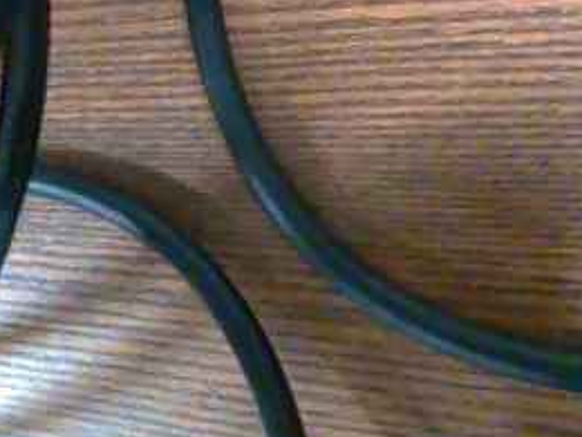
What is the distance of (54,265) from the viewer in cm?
12.6

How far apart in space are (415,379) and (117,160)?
0.059m

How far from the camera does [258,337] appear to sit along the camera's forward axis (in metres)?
0.113

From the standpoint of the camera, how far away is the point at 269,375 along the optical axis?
0.112 metres

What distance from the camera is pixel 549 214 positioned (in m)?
0.105

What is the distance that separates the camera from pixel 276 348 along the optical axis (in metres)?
0.116

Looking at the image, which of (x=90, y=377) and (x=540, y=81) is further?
(x=90, y=377)

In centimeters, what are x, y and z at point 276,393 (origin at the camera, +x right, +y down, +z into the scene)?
(-0.2, 2.7, 11.1)

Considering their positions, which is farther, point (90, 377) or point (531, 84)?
point (90, 377)

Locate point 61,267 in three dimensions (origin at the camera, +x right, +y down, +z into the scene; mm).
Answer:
(-41, 9, 125)

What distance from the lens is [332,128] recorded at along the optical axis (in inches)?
4.40

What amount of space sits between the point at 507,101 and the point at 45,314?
0.274 feet

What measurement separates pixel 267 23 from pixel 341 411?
0.199 ft

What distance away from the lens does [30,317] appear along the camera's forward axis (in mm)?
128

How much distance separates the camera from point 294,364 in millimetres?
115

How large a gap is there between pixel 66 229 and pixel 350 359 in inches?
2.11

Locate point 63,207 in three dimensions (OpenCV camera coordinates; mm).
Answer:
(-40, -2, 125)

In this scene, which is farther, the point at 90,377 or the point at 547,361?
the point at 90,377

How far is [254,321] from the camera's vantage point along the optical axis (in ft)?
0.372

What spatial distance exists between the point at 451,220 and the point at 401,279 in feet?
0.036
